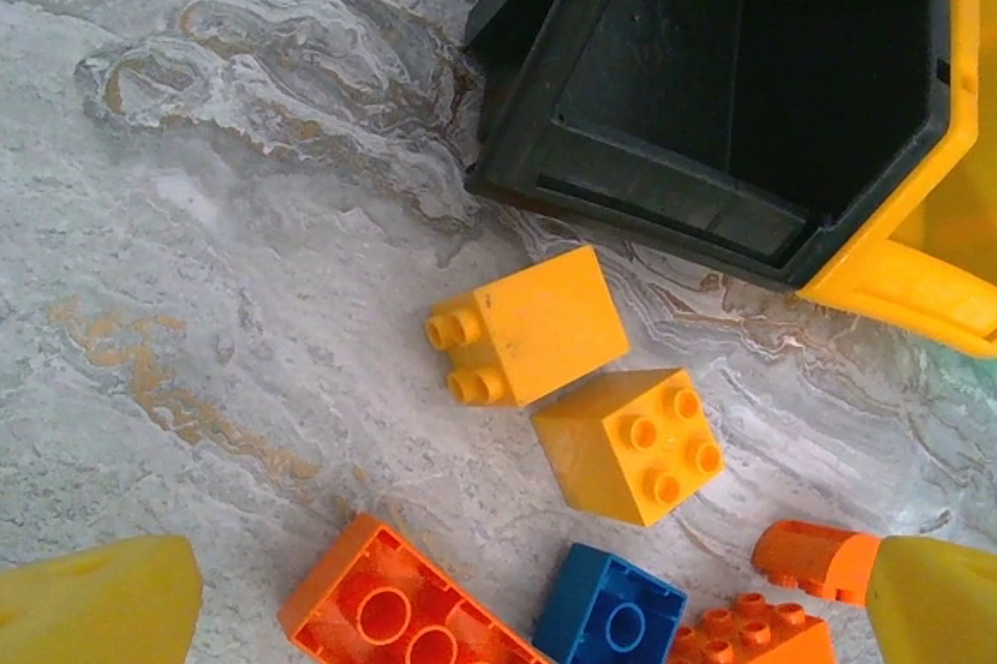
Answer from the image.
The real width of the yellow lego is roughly three centimetres.
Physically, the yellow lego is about five centimetres in length.
